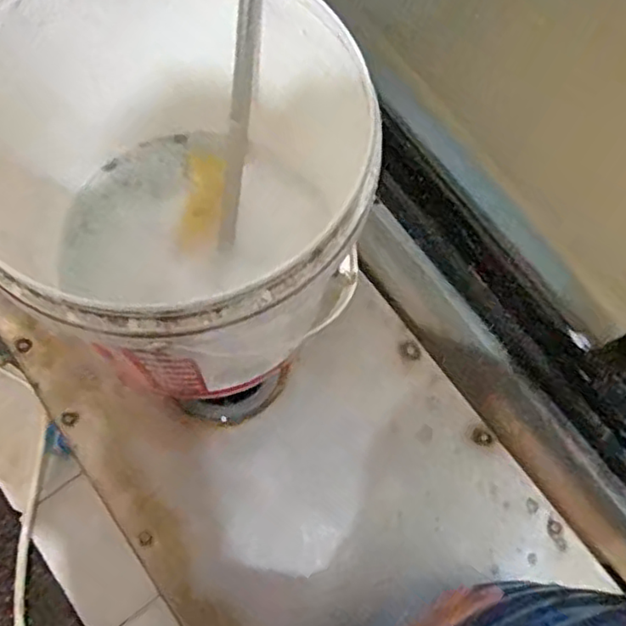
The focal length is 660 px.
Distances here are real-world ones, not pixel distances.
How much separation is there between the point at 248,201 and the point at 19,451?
3.218 feet

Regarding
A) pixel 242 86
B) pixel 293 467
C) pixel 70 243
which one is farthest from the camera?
pixel 293 467

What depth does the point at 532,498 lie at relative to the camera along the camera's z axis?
0.68 m

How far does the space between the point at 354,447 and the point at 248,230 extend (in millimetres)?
282

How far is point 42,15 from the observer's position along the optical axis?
1.677ft

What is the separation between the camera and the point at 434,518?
0.68m

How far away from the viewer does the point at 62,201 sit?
665 mm

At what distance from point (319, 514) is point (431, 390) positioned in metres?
0.18

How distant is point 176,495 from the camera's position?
0.71 m

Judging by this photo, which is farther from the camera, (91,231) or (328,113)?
(328,113)

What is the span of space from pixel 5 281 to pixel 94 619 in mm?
1056

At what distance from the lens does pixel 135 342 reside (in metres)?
0.43

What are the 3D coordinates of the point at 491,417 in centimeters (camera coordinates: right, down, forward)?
(21.1, 12.4, 78.2)

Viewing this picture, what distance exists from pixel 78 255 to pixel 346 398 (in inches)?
12.59

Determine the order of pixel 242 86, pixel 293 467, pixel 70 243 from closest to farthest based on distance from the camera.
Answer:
pixel 242 86
pixel 70 243
pixel 293 467

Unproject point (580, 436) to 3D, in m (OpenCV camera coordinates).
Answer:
(0.292, 0.134, 0.720)

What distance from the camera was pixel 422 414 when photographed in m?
0.72

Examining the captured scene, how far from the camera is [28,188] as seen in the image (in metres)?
0.62

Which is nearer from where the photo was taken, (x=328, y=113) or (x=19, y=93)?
(x=19, y=93)

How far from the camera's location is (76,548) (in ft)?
4.27

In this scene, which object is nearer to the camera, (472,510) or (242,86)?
(242,86)

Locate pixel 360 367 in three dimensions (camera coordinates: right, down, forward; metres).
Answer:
(0.054, 0.061, 0.738)

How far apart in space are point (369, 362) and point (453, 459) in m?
0.14
